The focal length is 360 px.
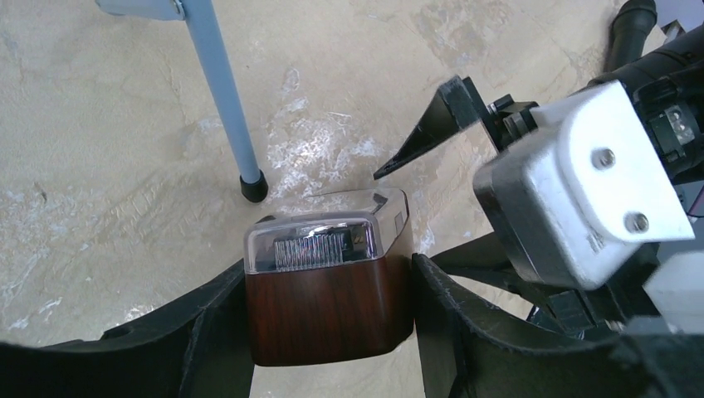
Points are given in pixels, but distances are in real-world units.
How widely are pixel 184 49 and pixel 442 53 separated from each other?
0.251m

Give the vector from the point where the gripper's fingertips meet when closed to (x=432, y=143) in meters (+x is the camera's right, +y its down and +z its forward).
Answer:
(0.049, -0.056, 0.046)

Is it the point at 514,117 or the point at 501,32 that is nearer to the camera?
the point at 514,117

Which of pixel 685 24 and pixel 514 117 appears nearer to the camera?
pixel 514 117

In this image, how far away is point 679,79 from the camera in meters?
0.144

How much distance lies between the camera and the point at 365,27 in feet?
1.145

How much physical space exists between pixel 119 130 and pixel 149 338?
24.4 centimetres

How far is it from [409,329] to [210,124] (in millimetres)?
233

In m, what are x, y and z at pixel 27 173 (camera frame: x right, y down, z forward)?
(-0.215, -0.019, 0.230)

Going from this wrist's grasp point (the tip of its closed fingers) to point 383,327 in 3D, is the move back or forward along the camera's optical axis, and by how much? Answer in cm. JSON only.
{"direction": "back", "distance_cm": 4.6}

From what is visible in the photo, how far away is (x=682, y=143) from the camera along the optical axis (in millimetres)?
146

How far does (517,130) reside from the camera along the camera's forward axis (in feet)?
0.487

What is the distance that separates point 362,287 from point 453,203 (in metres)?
0.269

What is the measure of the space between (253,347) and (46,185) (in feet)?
0.737

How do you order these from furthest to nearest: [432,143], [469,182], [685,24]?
[685,24] → [469,182] → [432,143]

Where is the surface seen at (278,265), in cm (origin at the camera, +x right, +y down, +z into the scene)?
(-2.3, 1.8, 10.3)

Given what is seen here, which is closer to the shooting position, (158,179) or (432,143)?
(432,143)

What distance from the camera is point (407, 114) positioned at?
1.149 feet

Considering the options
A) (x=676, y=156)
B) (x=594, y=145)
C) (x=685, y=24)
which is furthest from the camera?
(x=685, y=24)

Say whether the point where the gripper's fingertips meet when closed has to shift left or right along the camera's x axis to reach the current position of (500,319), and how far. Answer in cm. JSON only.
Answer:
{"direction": "right", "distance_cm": 4.0}

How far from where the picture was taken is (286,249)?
0.104 m

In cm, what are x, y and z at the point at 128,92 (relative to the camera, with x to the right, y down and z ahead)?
(-16.9, -8.1, 26.0)

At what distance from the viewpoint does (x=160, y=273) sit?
0.249 metres

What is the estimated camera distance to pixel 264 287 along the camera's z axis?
0.335 ft

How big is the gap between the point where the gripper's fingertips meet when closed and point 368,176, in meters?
0.182

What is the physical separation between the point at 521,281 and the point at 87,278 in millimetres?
269

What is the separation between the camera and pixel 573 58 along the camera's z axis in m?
0.465
